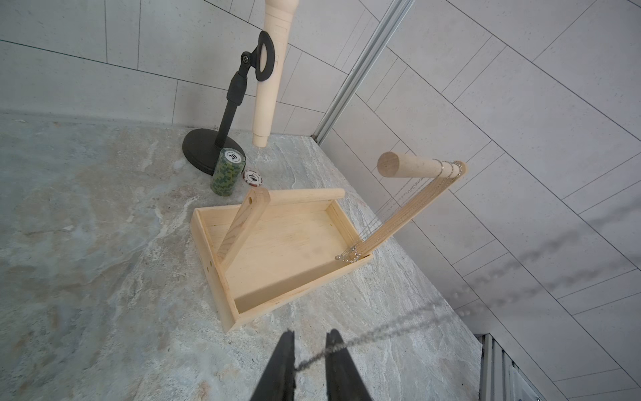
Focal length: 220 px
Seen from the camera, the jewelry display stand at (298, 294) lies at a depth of 32 centimeters.
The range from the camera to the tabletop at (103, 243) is 25 centimeters.
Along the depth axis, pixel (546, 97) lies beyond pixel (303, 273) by 8 centimeters.
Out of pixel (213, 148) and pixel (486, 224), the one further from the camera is pixel (486, 224).
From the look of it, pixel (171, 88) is 40 centimeters from the camera.
